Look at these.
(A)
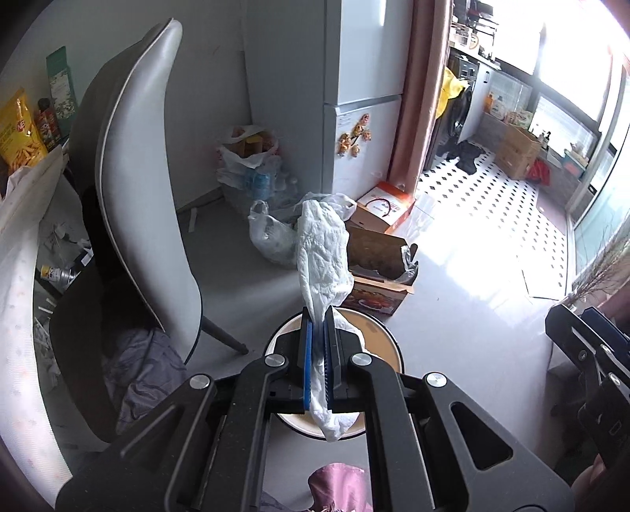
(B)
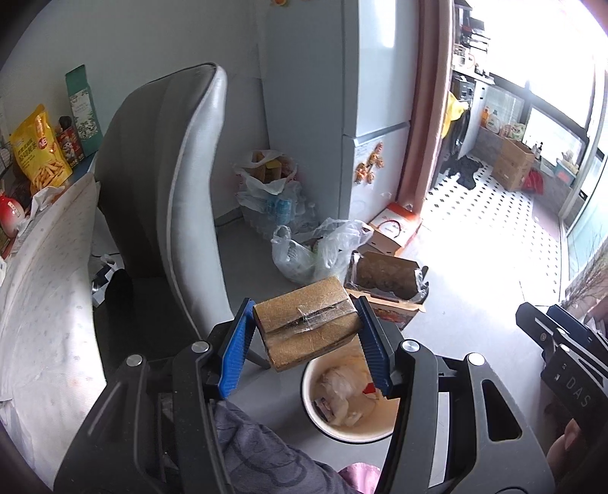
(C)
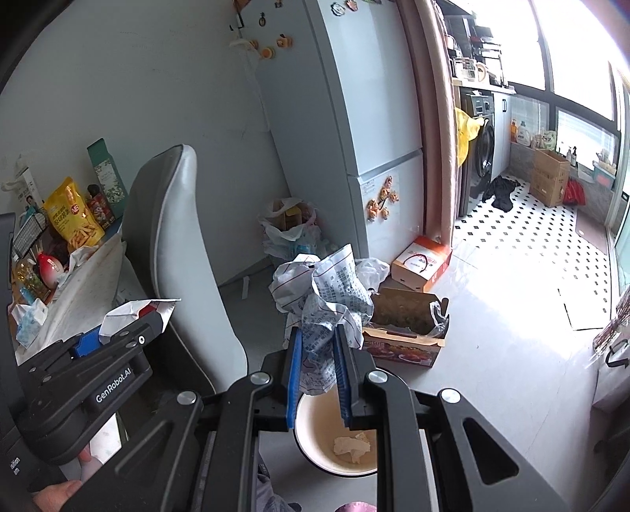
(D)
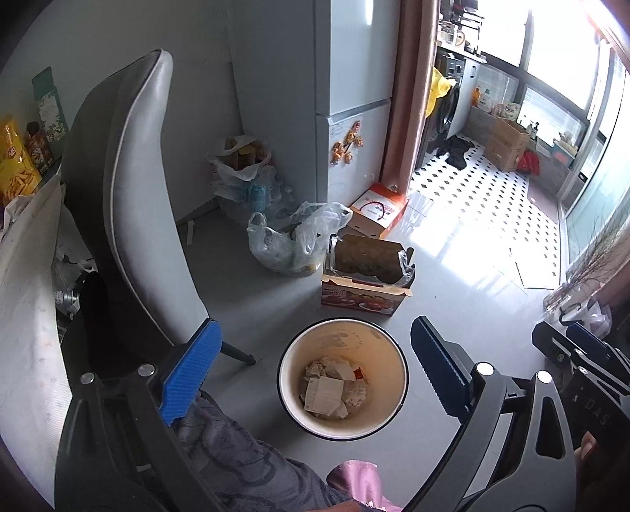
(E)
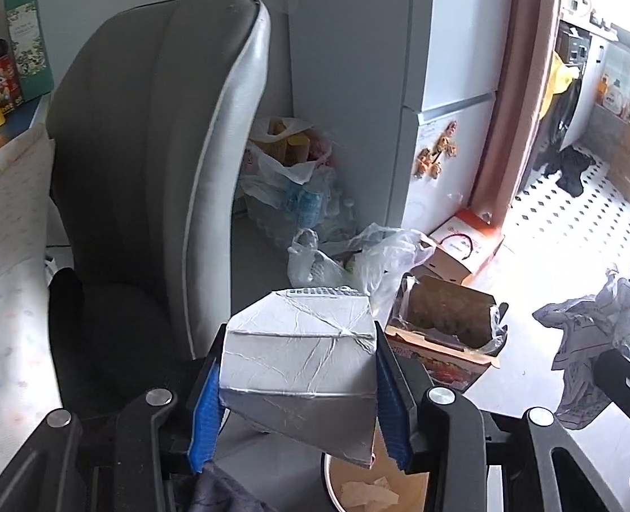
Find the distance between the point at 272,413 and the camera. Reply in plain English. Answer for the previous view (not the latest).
Measured from the camera, the point at 272,413 is 0.669 m away.

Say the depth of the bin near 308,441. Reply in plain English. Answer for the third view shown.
The distance from the camera to the bin near 308,441 is 0.416 m.

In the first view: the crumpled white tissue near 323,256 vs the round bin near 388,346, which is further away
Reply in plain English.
Between the crumpled white tissue near 323,256 and the round bin near 388,346, the greater distance from the camera belongs to the round bin.

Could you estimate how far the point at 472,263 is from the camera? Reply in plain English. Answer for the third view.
The depth of the point at 472,263 is 1.125 m.

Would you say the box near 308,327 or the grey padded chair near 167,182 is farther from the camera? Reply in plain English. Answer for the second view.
When the box near 308,327 and the grey padded chair near 167,182 are compared by camera distance, the farther is the grey padded chair.

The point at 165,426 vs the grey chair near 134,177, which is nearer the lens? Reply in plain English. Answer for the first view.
Weighing the point at 165,426 against the grey chair near 134,177 for camera distance, the nearer is the point at 165,426.

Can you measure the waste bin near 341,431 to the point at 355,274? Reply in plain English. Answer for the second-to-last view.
A string stretched from the waste bin near 341,431 to the point at 355,274 would measure 0.451 m.

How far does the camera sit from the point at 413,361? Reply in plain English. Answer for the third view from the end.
The point at 413,361 is at a depth of 0.808 m.

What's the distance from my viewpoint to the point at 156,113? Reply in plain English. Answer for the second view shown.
Along the camera's viewing axis, the point at 156,113 is 0.302 m out.

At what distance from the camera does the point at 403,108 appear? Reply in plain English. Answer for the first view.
The distance between the lens and the point at 403,108 is 0.898 m.

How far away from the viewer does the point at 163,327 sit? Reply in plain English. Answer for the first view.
The point at 163,327 has a depth from the camera of 0.307 m.

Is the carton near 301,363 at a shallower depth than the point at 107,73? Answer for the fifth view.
yes

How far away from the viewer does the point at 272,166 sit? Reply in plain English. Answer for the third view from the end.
The distance between the camera and the point at 272,166 comes out to 1.135 m.

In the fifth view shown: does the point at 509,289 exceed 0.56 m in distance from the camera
yes

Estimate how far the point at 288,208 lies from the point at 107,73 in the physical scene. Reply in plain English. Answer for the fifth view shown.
The point at 288,208 lies at a distance from the point at 107,73 of about 0.689 m.

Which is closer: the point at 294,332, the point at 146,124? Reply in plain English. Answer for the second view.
Between the point at 294,332 and the point at 146,124, the lens is nearest to the point at 294,332.

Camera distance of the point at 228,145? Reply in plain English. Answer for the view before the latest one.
The point at 228,145 lies at roughly 0.975 m from the camera.

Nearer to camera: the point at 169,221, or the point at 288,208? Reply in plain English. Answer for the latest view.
Between the point at 169,221 and the point at 288,208, the lens is nearest to the point at 169,221.

